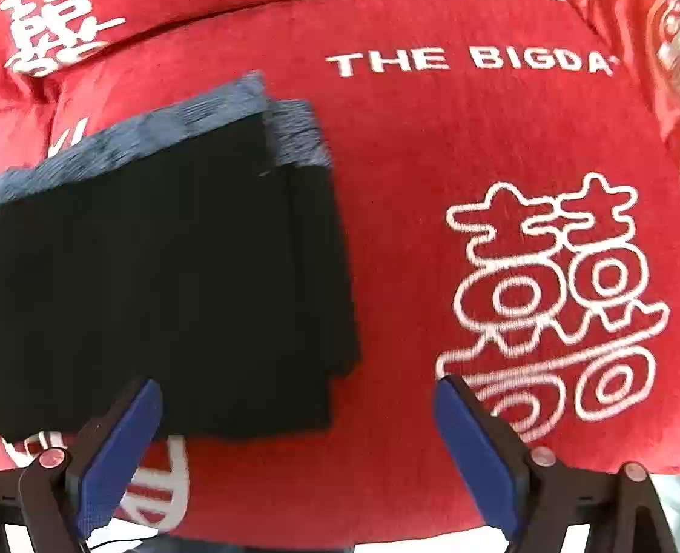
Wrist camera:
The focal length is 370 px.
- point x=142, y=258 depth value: 0.187 meters
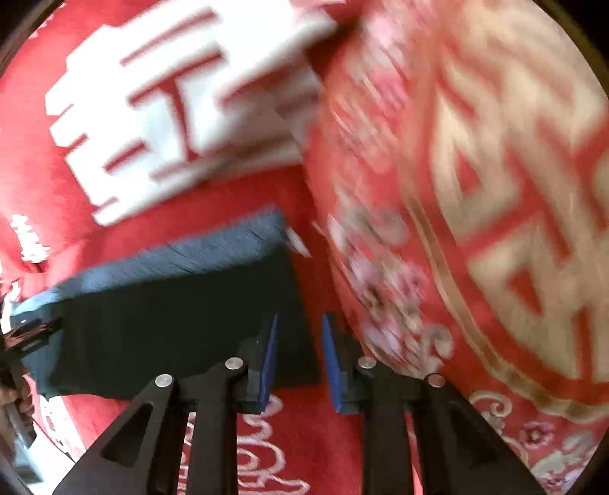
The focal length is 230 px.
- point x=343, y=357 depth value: 0.081 meters
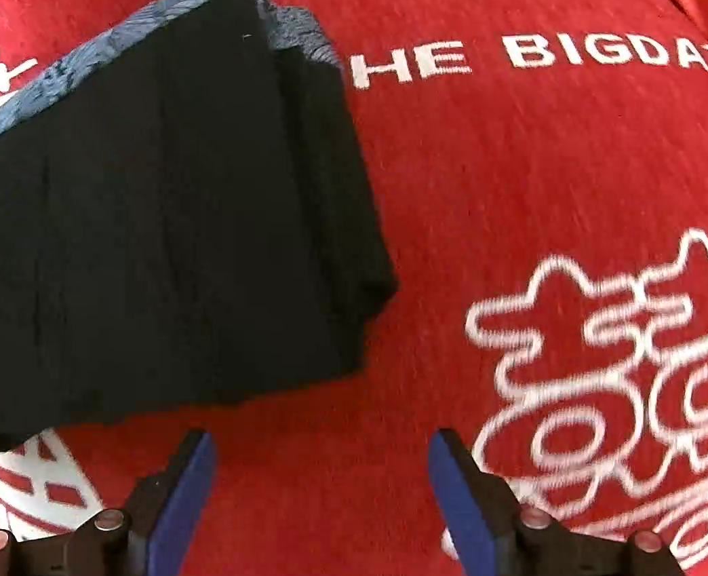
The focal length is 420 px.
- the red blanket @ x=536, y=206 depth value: 0.170 meters
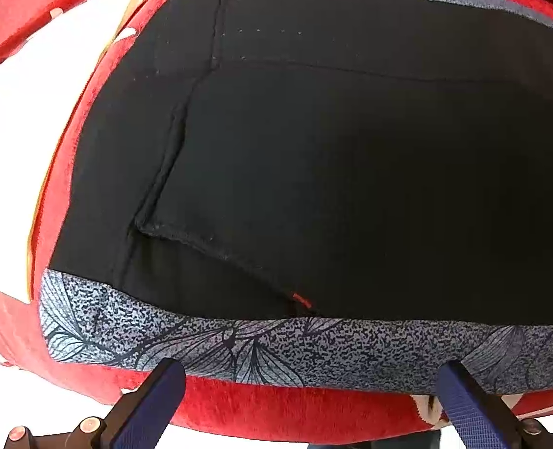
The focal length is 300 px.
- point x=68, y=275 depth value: 0.120 meters
